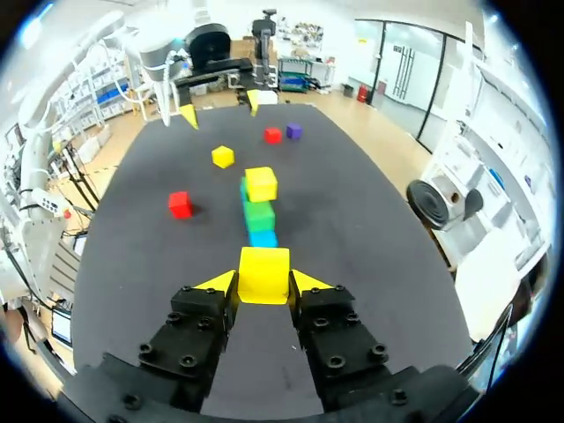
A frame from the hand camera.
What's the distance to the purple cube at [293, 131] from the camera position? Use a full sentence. The range from the camera to the purple cube at [293, 131] is 44.9 cm.
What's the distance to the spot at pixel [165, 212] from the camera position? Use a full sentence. The range from the camera to the spot at pixel [165, 212] is 28.9 cm.
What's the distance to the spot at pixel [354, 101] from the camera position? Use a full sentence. The range from the camera to the spot at pixel [354, 101] is 351.8 cm.
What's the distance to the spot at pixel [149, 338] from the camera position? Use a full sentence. The range from the camera to the spot at pixel [149, 338] is 15.1 cm.
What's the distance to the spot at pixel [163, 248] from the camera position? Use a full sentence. The range from the camera to the spot at pixel [163, 248] is 24.3 cm.
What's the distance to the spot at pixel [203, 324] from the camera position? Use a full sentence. The range from the camera to the spot at pixel [203, 324] is 5.5 cm.
